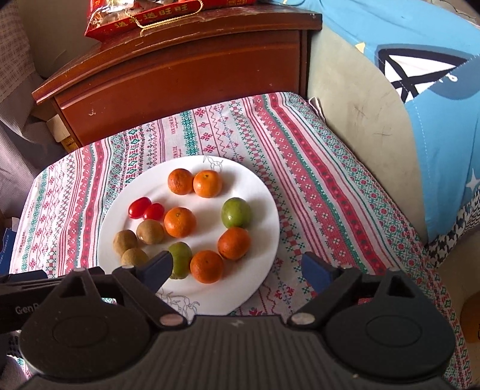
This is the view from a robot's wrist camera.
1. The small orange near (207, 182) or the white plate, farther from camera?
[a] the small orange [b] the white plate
a
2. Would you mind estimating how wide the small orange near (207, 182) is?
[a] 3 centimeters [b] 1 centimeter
a
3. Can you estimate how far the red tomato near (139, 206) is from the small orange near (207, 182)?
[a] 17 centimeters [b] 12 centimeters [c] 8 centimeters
c
